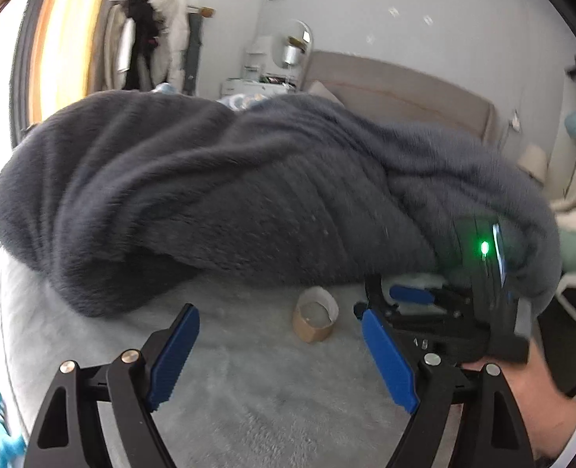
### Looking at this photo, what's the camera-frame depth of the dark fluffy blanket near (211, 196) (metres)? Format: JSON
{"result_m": 0.176}

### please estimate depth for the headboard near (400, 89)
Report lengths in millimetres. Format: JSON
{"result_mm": 1380}

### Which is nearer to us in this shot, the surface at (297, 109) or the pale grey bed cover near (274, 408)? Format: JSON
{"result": "pale grey bed cover near (274, 408)"}

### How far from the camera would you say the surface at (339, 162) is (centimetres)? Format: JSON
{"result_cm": 29.3}

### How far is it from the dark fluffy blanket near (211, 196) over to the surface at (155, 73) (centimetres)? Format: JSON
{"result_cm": 188.1}

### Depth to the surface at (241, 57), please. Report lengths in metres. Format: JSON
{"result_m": 1.968}

